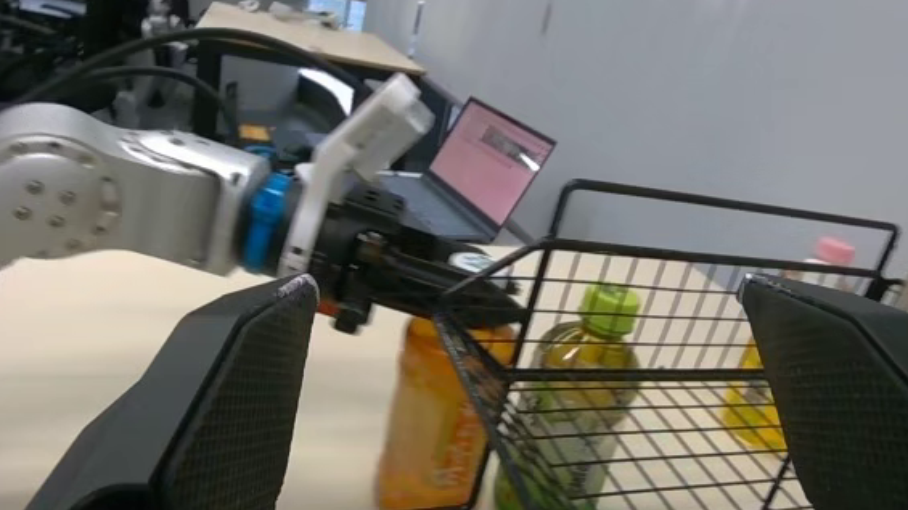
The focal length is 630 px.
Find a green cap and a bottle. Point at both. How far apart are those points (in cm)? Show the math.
Green cap: at (608, 309), depth ≈ 31.6 cm
Bottle: at (572, 417), depth ≈ 31.5 cm
Gap in the image plane ≈ 5.7 cm
Depth gap = 31.6 - 31.5 = 0.1 cm
Distance = √(gap in the image plane² + depth gap²) = √(5.7² + 0.1²) = 5.7 cm
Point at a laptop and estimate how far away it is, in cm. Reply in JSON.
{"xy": [490, 156], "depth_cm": 113.8}
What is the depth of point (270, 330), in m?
0.080
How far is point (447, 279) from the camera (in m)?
0.298
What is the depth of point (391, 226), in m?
0.293
